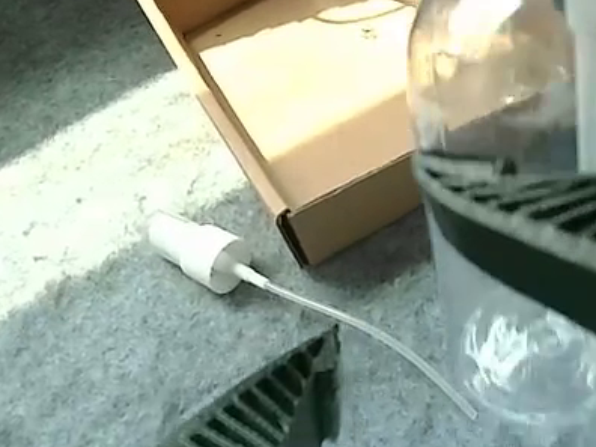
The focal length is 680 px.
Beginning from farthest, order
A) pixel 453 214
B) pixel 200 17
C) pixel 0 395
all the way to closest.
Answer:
pixel 200 17, pixel 0 395, pixel 453 214

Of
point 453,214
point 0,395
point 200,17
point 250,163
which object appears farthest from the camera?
point 200,17

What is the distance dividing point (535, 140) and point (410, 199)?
0.164 meters

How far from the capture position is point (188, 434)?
103mm

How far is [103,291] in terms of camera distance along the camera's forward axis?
0.933 feet

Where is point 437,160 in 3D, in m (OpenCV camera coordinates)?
(0.019, -0.009, 0.092)

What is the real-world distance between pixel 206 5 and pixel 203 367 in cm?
17.6

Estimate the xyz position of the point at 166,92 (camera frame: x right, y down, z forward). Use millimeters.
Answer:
(-61, -61, 330)

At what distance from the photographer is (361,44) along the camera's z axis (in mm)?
315

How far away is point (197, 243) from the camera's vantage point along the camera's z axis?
260 millimetres

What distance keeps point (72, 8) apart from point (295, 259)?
0.209 m

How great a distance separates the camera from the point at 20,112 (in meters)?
0.346

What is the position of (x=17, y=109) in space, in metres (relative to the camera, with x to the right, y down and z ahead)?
(-0.135, -0.055, 0.347)

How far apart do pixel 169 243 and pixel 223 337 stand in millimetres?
43

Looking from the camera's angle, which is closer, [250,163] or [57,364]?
[250,163]

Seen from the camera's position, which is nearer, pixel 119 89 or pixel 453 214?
pixel 453 214

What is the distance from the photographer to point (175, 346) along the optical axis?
0.264 m

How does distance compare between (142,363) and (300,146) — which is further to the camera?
(300,146)

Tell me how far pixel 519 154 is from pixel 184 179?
225mm

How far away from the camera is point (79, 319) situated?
280mm

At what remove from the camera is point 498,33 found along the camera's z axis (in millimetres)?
91

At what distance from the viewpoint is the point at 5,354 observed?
281 mm

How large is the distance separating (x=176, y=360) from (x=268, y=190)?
76 millimetres
